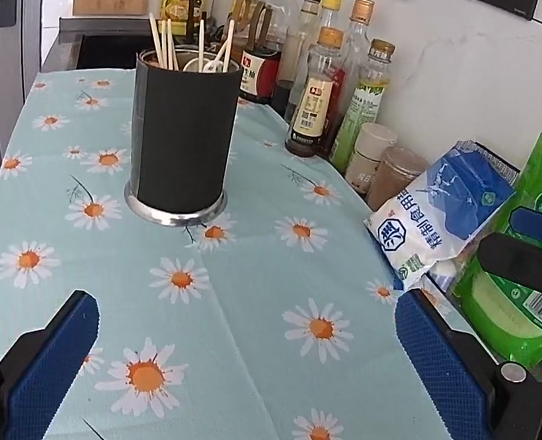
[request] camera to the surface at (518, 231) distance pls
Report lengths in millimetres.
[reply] 220 millimetres
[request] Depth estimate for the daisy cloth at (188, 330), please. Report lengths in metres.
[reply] 0.288 metres
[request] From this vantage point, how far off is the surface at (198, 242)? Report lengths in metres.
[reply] 0.372 metres
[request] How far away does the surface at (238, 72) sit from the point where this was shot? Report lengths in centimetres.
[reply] 32.8 centimetres
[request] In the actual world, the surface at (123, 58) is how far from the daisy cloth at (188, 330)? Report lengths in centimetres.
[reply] 106.1 centimetres
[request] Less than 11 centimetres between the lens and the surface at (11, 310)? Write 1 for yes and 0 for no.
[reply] 0
